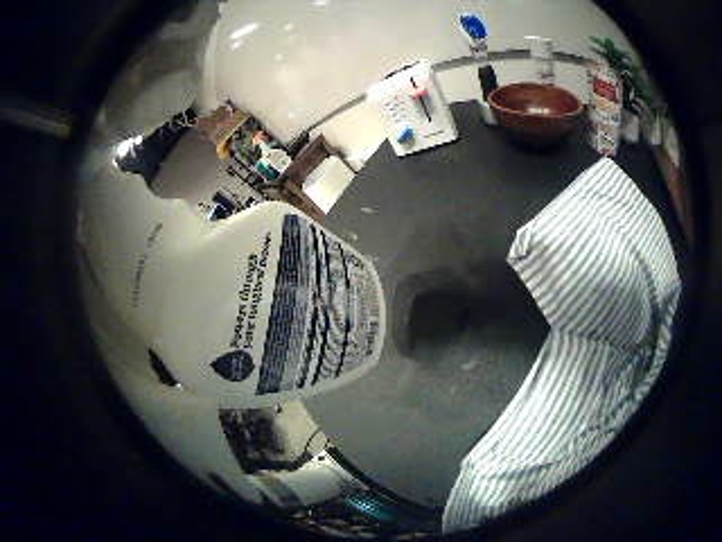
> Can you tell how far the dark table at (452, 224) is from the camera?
Along the camera's viewing axis, the dark table at (452, 224) is 24.9 cm out.
